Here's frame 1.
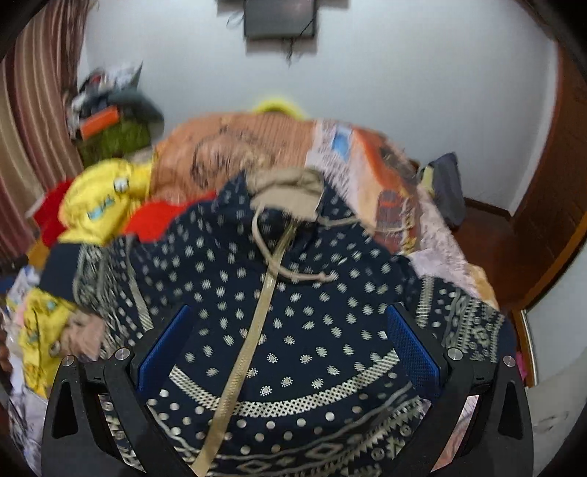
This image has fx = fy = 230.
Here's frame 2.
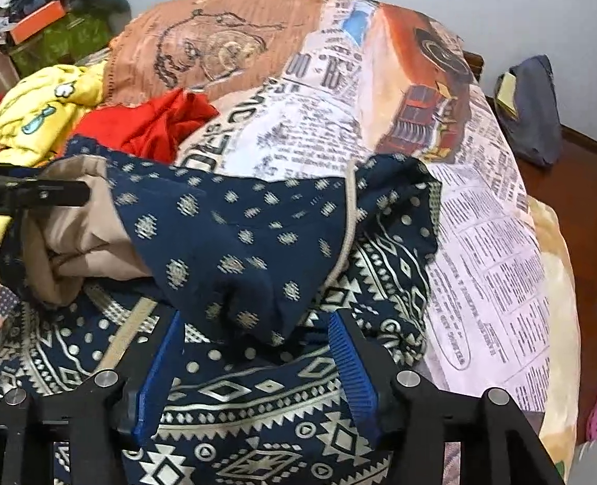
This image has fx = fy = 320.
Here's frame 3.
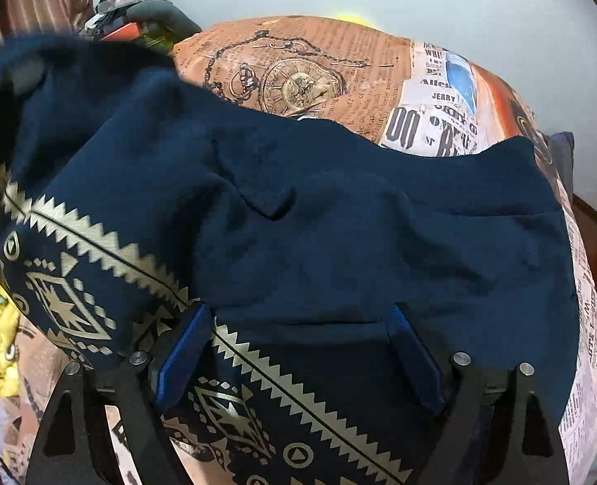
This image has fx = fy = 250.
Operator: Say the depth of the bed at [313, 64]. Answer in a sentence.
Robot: The camera is 322 mm from the bed at [313, 64].
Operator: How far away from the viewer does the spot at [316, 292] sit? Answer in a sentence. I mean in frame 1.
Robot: I'd say 252 mm.
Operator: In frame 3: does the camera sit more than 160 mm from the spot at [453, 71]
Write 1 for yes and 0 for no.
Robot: 1
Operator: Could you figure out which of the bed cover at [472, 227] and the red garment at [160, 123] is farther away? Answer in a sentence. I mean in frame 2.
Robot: The red garment, it's more distant.
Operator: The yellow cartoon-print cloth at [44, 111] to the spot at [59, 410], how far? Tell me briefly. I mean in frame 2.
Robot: Somewhere around 582 mm.
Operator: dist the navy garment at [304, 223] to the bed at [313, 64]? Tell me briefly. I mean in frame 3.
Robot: ~339 mm
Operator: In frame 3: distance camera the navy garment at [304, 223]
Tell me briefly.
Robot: 115 mm, roughly.
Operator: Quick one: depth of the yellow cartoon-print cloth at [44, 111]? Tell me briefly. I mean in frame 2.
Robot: 397 mm from the camera.
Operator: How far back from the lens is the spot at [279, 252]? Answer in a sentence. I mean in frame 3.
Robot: It's roughly 112 mm from the lens.
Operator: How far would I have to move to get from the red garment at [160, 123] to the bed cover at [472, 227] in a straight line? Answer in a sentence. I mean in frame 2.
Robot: I'd say 363 mm.
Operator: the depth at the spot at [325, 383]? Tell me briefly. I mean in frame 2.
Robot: Somewhere near 186 mm.
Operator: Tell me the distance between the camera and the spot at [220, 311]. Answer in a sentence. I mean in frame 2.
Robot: The depth is 187 mm.
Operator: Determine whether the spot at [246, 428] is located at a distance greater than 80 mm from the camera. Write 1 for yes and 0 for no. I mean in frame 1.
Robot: 1
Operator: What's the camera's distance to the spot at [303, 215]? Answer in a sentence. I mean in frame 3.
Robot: That's 116 mm.
